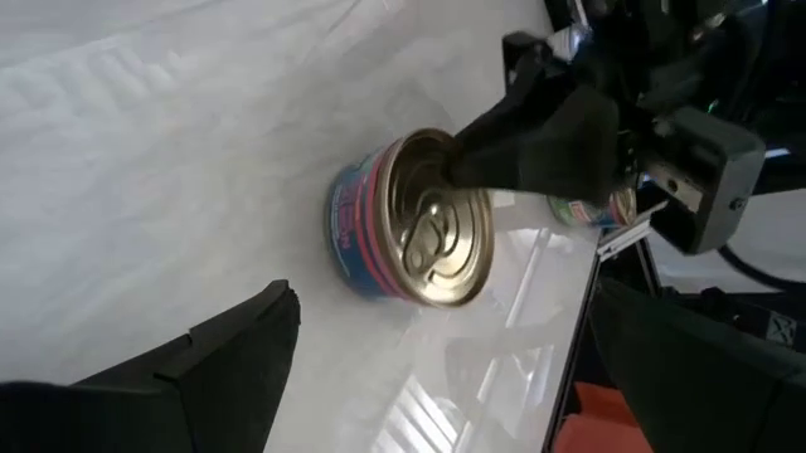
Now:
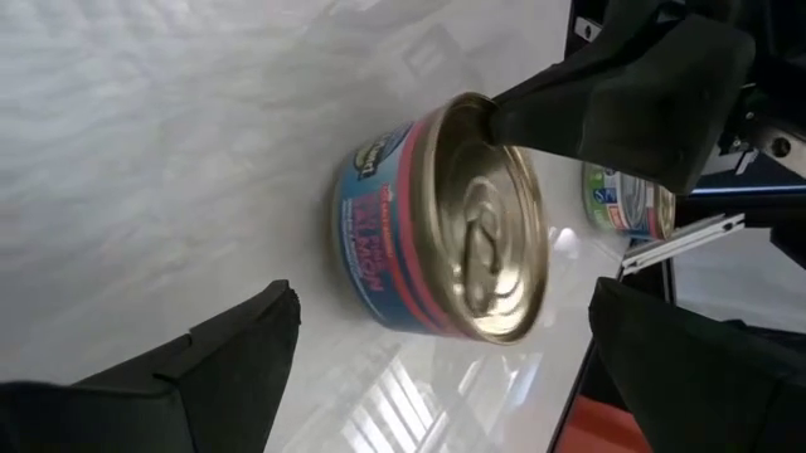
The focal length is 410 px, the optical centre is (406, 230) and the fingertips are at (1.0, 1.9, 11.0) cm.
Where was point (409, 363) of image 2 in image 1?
[425, 380]
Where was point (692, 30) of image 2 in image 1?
[578, 99]
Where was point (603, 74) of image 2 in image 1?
[526, 131]
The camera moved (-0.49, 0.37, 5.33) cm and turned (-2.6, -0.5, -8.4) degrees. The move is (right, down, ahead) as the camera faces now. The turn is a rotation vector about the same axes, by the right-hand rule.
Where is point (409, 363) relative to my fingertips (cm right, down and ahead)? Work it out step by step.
Match in image 1: (425, 380)
Lens distortion: small
With the camera's turn undone = (425, 380) rotated by (2.6, 0.5, 8.4) degrees = (408, 361)
Shift in y = 361 - 363 = -2 px, too small to triangulate
Depth ≈ 18.6 cm
Right of the camera = (x - centre x) * depth / focal length = (409 - 406) * 18.6 / 410 = 0.1 cm
Down from the camera = (y - centre y) * depth / focal length = (363 - 230) * 18.6 / 410 = 6.0 cm
From the fingertips = (right, down, depth) - fingertips = (0.1, 6.0, 18.6) - (1.0, 1.9, 11.0) = (-0.9, 4.1, 7.6) cm
Between the fingers? no
